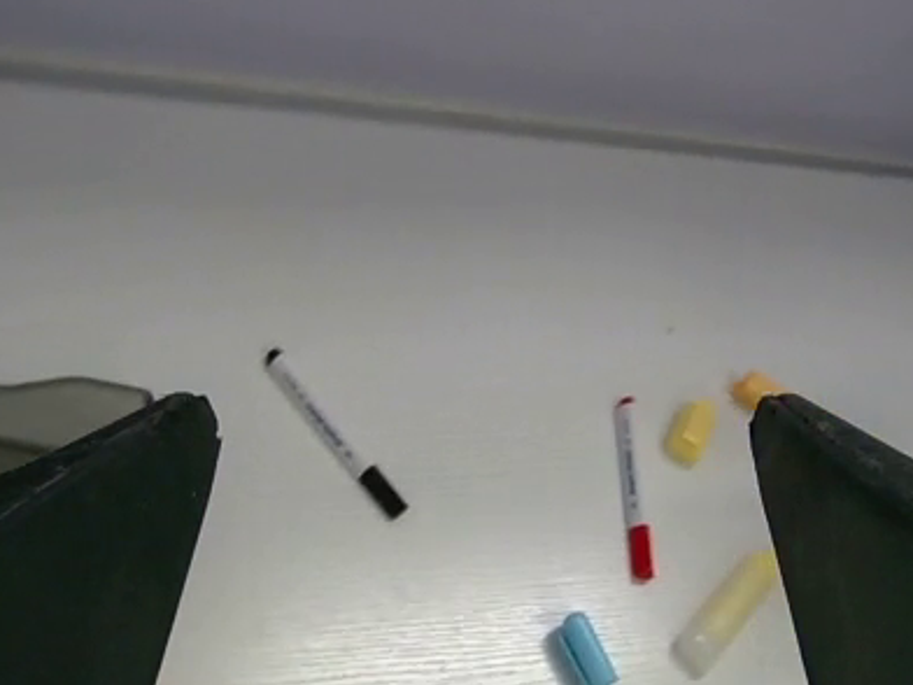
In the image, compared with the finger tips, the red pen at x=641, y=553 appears lower.
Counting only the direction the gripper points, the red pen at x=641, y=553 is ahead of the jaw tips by 145 mm.
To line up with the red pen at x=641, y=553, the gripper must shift right.
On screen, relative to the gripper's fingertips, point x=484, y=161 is higher.
